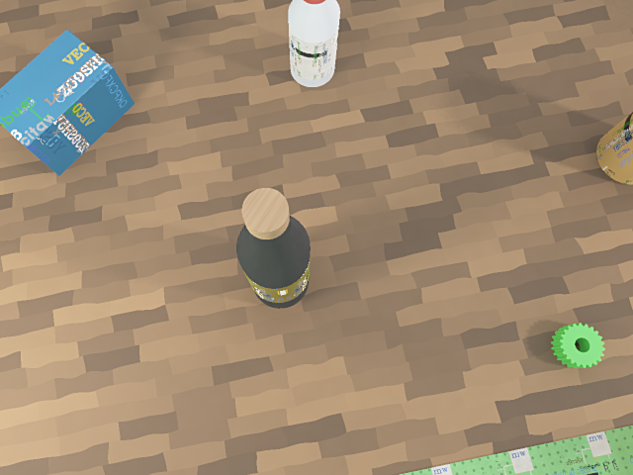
depth from camera for the surface at (283, 9)
=> 0.650 metres.
Can you see whether the bottle at (273, 249) or the box at (61, 102) is farther from the camera?
=> The box.
What's the camera's distance to the gear at (585, 341)?
=> 0.536 metres.
How far would I have to move to get from the surface at (330, 448) to the gear at (585, 341) in a straight line?
=> 0.270 metres.
Work out how far the surface at (265, 284) is from the camera's viewpoint.
=> 0.424 metres.
What's the camera depth reading for the surface at (174, 444)?
=> 0.510 metres.
The surface at (295, 296): less than 0.36 metres from camera? (yes/no)
=> No.
